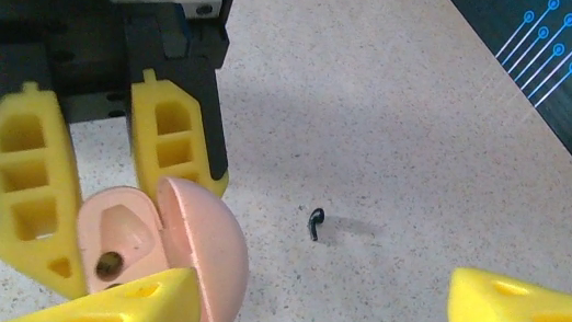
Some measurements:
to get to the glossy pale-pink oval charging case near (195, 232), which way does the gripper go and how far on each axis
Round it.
Left 3cm, up 0cm, forward 2cm.
